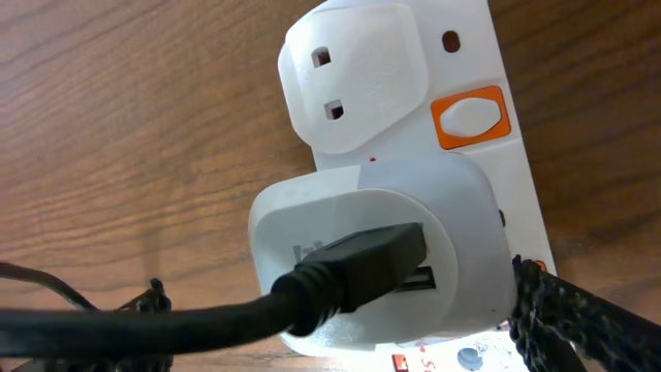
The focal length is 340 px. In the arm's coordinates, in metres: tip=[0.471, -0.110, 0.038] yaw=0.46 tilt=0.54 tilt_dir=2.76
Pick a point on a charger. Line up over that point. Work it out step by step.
Charger: pixel (454, 217)
Going straight down, the gripper lands at: (326, 307)
Error right in the picture ≈ 0.034 m
Error up in the picture ≈ 0.028 m
Picture right, in the arm's axes = (cos(yaw), sin(yaw)) = (cos(0.46), sin(0.46)) = (0.896, 0.444)
Picture up, in the arm's axes = (-sin(yaw), cos(yaw)) = (-0.444, 0.896)
Move = error right × picture right + error up × picture up = 0.034 × (0.896, 0.444) + 0.028 × (-0.444, 0.896) = (0.018, 0.040) m
Goal = tip + move = (0.471, -0.110) + (0.018, 0.040) = (0.489, -0.070) m
Distance to move = √(0.018² + 0.040²) = 0.044 m
Lined up before moving (within 0.02 m)? 0.044 ≥ 0.02, so no
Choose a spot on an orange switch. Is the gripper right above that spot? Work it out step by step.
Orange switch: pixel (470, 117)
Going straight down, the gripper lands at: (326, 307)
Error right in the picture ≈ 0.037 m
Error up in the picture ≈ 0.055 m
Picture right, in the arm's axes = (cos(yaw), sin(yaw)) = (cos(0.46), sin(0.46)) = (0.896, 0.444)
Picture up, in the arm's axes = (-sin(yaw), cos(yaw)) = (-0.444, 0.896)
Move = error right × picture right + error up × picture up = 0.037 × (0.896, 0.444) + 0.055 × (-0.444, 0.896) = (0.009, 0.066) m
Goal = tip + move = (0.471, -0.110) + (0.009, 0.066) = (0.480, -0.044) m
Distance to move = √(0.009² + 0.066²) = 0.067 m
Lined up (within 0.02 m)? 0.067 ≥ 0.02, so no
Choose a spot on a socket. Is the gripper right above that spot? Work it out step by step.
Socket: pixel (470, 62)
Going straight down, the gripper lands at: (326, 307)
Error right in the picture ≈ 0.037 m
Error up in the picture ≈ 0.071 m
Picture right, in the arm's axes = (cos(yaw), sin(yaw)) = (cos(0.46), sin(0.46)) = (0.896, 0.444)
Picture up, in the arm's axes = (-sin(yaw), cos(yaw)) = (-0.444, 0.896)
Move = error right × picture right + error up × picture up = 0.037 × (0.896, 0.444) + 0.071 × (-0.444, 0.896) = (0.002, 0.080) m
Goal = tip + move = (0.471, -0.110) + (0.002, 0.080) = (0.473, -0.030) m
Distance to move = √(0.002² + 0.080²) = 0.080 m
Lined up (within 0.02 m)? 0.080 ≥ 0.02, so no
